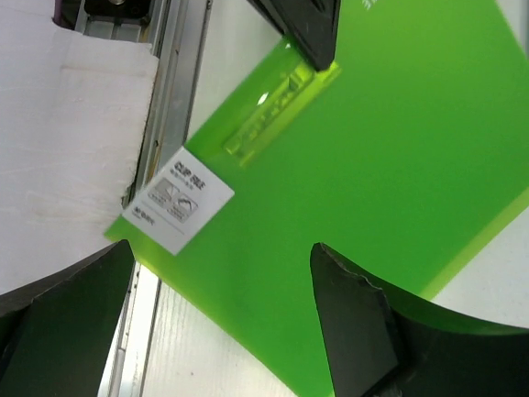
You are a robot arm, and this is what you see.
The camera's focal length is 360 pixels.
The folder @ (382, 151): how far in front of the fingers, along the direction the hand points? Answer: 0.137 metres.
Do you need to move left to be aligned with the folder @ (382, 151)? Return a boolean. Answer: False
